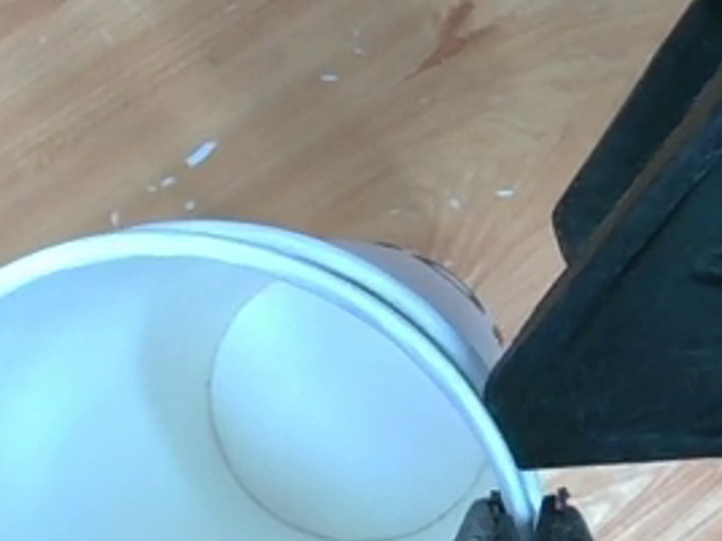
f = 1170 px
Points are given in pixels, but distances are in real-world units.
1. how far away is the point at (238, 103) from the point at (101, 466)
A rough figure will do.
Approximately 148 mm.
2. depth from camera for the point at (30, 488)
A rough figure will do.
Approximately 169 mm.
3. Nearer to camera: the point at (526, 270), or the point at (216, 367)?
The point at (216, 367).
